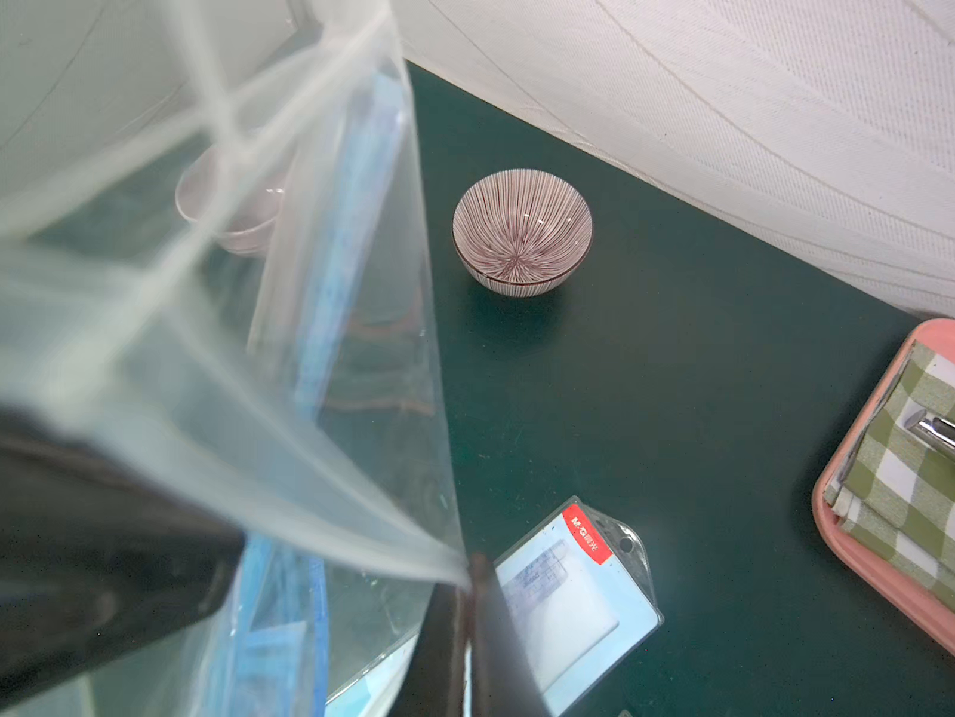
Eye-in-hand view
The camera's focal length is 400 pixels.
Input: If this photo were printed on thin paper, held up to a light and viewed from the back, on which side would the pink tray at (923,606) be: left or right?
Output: left
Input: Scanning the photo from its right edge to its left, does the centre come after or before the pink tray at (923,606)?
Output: after
